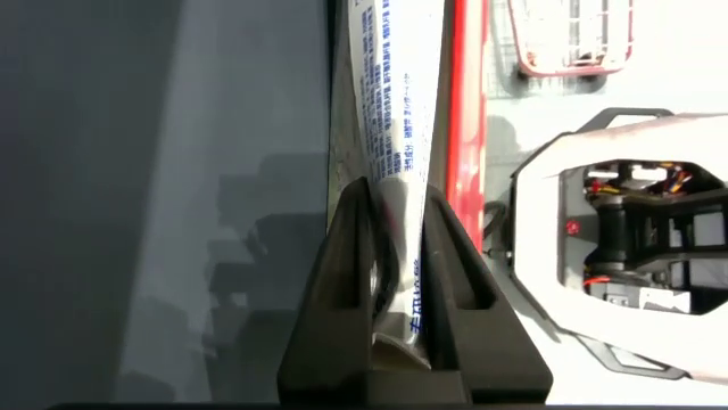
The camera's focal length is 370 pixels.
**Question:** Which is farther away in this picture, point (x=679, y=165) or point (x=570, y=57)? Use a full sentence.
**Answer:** Ranking point (x=679, y=165) and point (x=570, y=57) by depth, the farther comes out as point (x=570, y=57).

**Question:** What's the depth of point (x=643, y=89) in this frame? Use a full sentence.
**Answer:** Measured from the camera, point (x=643, y=89) is 101.8 centimetres away.

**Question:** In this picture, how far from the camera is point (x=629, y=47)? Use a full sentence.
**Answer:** Measured from the camera, point (x=629, y=47) is 100.9 centimetres away.

